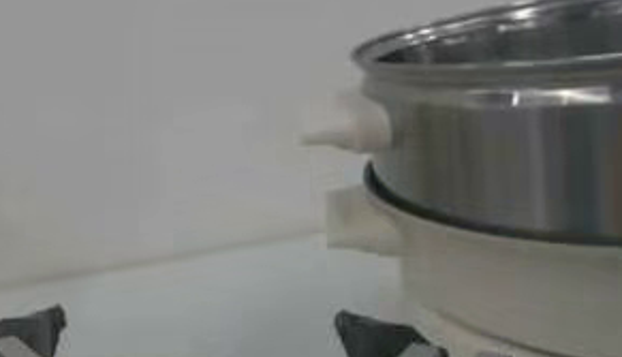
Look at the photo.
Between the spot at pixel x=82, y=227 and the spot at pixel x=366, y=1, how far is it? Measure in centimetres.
Close to 37.8 cm.

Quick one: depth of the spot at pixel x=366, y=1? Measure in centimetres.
Around 72.5 cm.

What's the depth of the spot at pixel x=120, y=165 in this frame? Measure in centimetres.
It's about 72.1 cm away.

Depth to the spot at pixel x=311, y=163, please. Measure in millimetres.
The depth is 752 mm.

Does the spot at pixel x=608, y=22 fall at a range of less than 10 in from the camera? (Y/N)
N

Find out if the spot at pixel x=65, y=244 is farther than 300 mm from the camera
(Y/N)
Y

